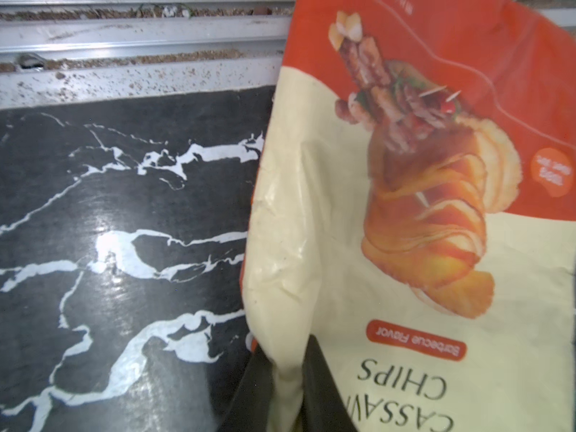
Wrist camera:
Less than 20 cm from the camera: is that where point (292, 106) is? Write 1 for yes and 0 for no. 1
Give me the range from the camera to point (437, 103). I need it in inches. approx. 4.2 in
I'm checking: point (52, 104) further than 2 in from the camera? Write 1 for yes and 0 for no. 1
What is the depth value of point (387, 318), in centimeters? approx. 10.8 cm
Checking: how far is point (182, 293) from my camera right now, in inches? approx. 4.3 in
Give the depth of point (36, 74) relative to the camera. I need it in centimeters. approx. 10.3 cm
